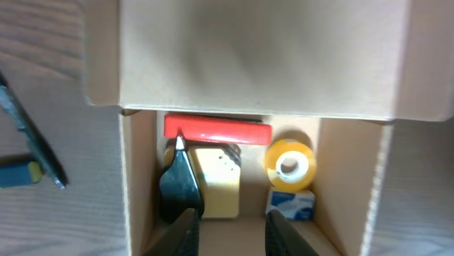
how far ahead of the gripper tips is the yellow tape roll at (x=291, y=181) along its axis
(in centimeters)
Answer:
Around 15.5 cm to go.
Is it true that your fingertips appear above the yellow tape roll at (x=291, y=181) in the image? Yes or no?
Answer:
No.
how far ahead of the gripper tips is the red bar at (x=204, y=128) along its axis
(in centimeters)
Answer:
Around 14.4 cm to go.
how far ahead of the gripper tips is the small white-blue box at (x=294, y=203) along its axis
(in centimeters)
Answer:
Around 14.9 cm to go.
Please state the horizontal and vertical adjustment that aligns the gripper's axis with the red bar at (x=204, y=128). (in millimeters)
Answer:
The alignment correction needed for the red bar at (x=204, y=128) in the end effector's frame is 25 mm to the left and 26 mm down.
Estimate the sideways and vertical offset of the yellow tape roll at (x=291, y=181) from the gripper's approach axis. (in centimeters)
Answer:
The sideways and vertical offset from the gripper's axis to the yellow tape roll at (x=291, y=181) is 6.9 cm to the right and 9.6 cm down.
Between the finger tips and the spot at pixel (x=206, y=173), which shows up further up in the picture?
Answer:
In the picture, the spot at pixel (x=206, y=173) appears further up.
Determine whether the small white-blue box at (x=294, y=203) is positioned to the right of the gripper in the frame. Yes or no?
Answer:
yes
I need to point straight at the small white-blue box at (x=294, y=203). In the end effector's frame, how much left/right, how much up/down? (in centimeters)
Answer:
The gripper should go 7.5 cm to the right and 12.4 cm down.
